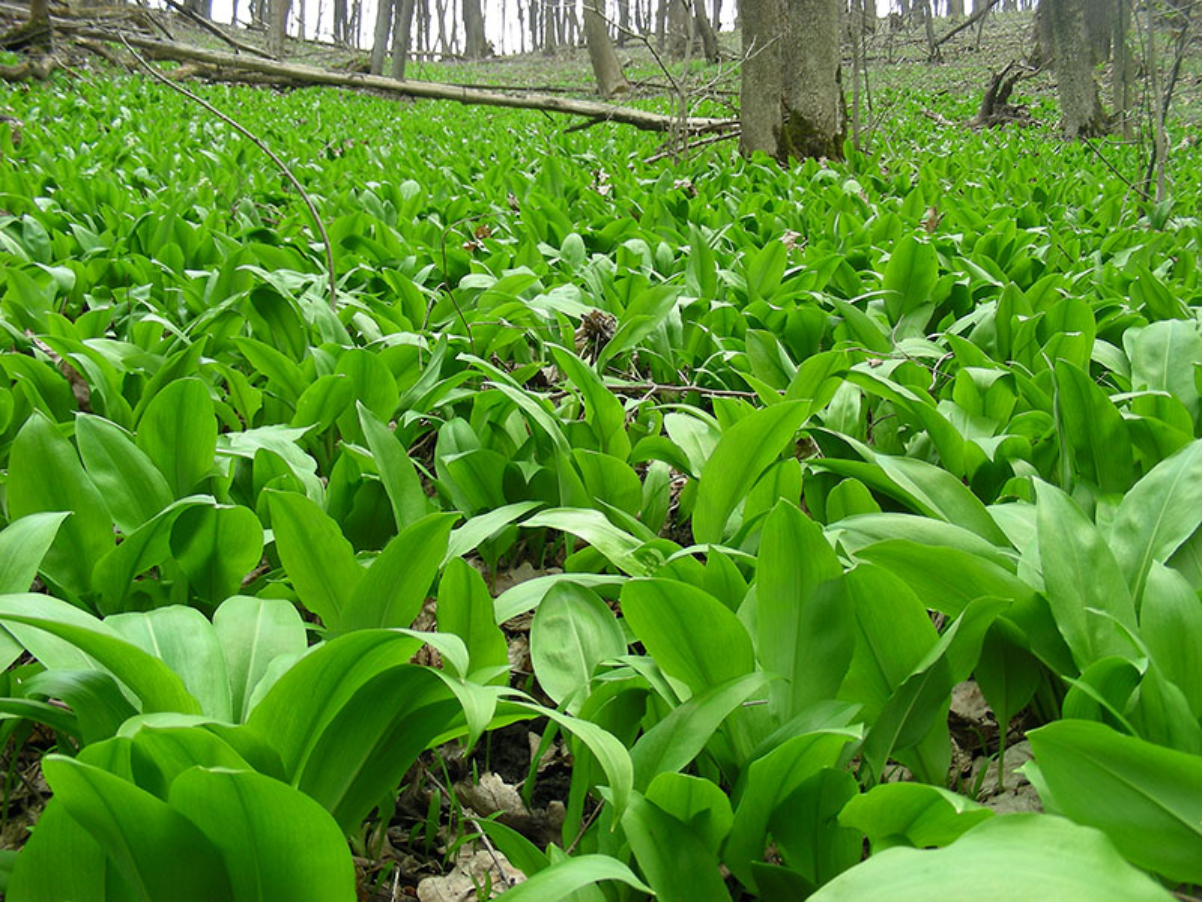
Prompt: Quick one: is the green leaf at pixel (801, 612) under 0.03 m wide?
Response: Nope

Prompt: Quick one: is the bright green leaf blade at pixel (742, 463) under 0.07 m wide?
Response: Yep

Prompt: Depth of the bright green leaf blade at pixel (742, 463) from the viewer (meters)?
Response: Maybe 1.035 m.

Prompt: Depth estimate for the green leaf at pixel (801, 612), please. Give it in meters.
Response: Estimated at 0.835 m.

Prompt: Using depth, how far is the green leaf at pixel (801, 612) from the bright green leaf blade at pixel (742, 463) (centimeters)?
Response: Somewhere around 22.2 cm.

